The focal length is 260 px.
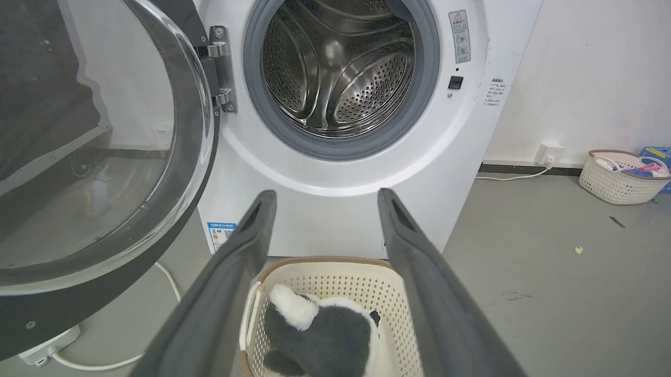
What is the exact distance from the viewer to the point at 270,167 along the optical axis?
53.5cm

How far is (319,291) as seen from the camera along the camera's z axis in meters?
0.545

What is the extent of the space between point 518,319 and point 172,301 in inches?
31.56

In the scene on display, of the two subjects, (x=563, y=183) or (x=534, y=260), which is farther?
(x=563, y=183)

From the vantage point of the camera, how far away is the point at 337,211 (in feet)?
1.902

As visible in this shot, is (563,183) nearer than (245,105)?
No

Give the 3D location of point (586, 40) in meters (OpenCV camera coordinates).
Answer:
(0.912, -0.514, 0.863)

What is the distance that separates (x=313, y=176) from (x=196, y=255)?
41.0cm

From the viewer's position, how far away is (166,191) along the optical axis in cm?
30.7

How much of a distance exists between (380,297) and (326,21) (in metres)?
0.690

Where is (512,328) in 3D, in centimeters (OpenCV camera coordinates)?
(40.9, 33.4, 56.7)

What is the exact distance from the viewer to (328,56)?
75.0cm

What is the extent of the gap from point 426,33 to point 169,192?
0.441m

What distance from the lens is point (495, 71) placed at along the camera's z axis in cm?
42.3

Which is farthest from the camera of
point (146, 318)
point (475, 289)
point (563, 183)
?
point (563, 183)

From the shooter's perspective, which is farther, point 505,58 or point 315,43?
point 315,43

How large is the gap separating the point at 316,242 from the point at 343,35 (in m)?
0.562

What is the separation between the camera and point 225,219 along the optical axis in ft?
1.927

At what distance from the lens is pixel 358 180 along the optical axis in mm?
554

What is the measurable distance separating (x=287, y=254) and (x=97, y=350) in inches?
16.44

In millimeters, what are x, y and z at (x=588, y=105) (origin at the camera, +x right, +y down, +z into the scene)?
(1043, -317, 994)

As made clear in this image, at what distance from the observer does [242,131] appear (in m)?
0.494

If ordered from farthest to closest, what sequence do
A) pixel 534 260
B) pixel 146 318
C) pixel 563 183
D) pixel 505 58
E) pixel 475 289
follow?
pixel 563 183 > pixel 534 260 > pixel 475 289 > pixel 146 318 > pixel 505 58
